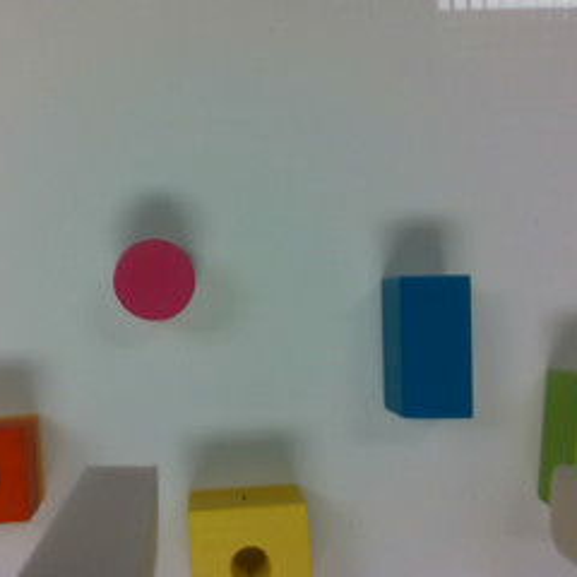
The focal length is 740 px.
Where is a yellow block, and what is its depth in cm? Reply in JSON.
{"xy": [248, 532], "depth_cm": 30.5}
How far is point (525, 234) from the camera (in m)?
0.333
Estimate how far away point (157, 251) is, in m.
0.310
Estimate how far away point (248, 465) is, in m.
0.335
